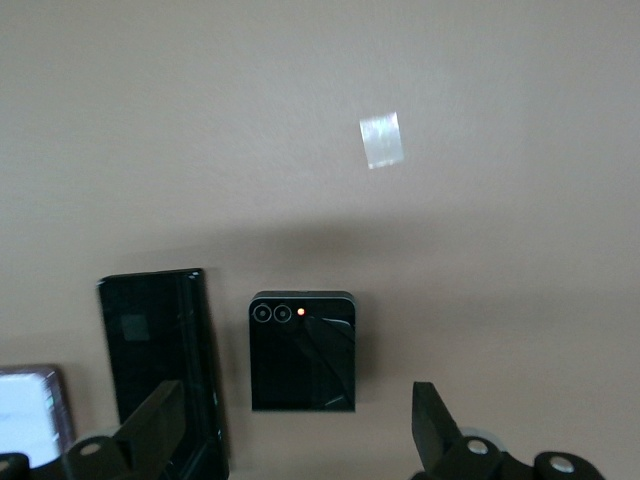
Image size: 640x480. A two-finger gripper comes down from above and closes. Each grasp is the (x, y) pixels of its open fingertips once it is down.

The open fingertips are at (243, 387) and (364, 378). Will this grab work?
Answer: Yes

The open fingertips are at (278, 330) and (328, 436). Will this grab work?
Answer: No

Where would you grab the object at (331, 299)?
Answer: [[239, 347], [368, 348]]

